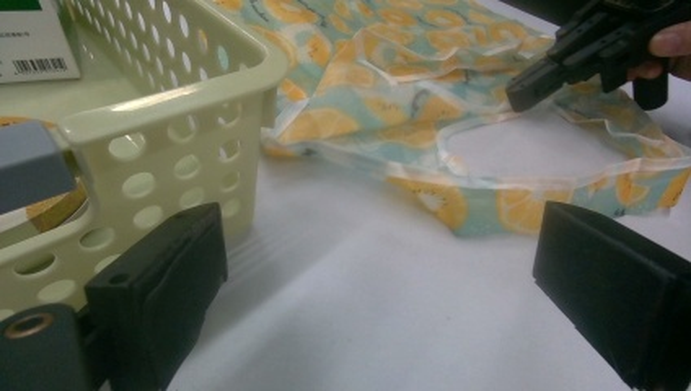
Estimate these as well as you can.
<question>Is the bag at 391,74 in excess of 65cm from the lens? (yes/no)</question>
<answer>No</answer>
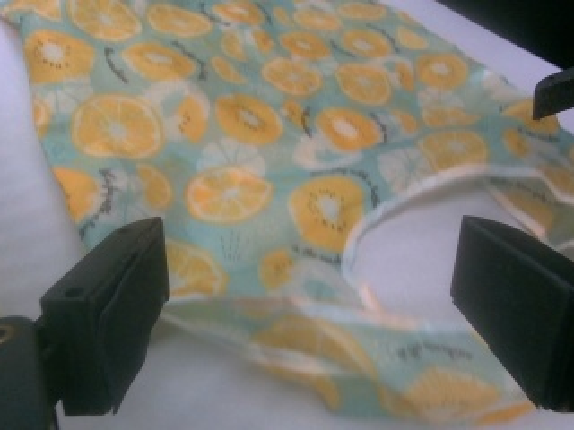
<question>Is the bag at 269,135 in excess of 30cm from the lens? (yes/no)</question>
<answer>No</answer>
